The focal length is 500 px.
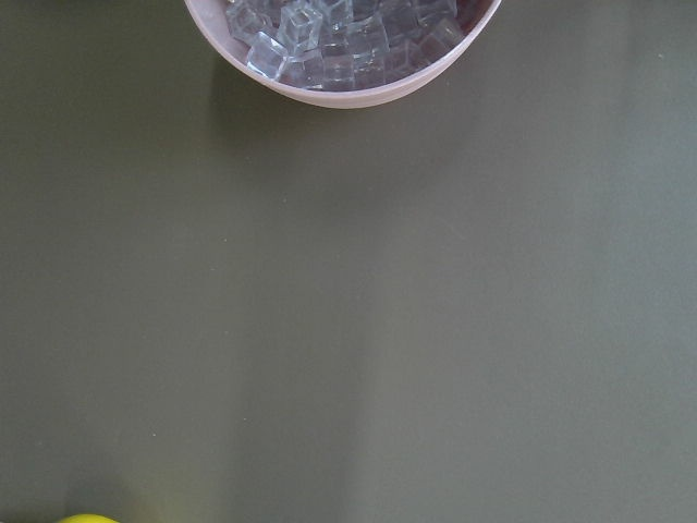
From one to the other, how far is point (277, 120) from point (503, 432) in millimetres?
279

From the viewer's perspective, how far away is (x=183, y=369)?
1.242 feet

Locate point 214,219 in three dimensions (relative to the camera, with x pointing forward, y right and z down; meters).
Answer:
(0.382, -0.103, -0.031)

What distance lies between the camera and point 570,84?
1.169ft

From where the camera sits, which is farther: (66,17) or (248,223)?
(66,17)

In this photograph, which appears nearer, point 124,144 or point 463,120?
point 463,120

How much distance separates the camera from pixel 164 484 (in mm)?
376

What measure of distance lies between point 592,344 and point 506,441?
8.9 cm

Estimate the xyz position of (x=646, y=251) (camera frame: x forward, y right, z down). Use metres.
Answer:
(0.345, 0.203, -0.006)

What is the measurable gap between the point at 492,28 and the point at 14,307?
423 millimetres

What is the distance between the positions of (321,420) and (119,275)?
7.49 inches

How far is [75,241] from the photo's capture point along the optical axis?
0.39m

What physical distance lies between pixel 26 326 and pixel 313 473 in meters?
0.25

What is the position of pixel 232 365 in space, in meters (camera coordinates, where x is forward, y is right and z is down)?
(0.374, -0.087, 0.079)

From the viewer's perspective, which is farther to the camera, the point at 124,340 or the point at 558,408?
the point at 124,340

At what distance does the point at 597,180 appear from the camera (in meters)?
0.35

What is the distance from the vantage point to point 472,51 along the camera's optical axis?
36.6cm

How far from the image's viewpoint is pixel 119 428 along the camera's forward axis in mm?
382

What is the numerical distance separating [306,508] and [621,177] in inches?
12.71

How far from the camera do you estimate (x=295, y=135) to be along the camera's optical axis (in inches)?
14.88

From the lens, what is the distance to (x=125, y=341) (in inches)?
15.16
